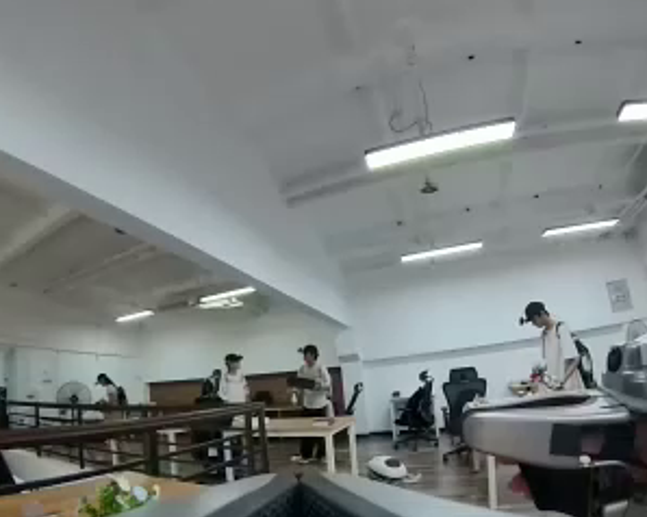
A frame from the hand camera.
* **nearer of pixel (x=98, y=233) and pixel (x=209, y=64):** pixel (x=209, y=64)
* **viewer distance to pixel (x=116, y=248) (feet):** 15.4
* **flower pixel:** (x=120, y=498)
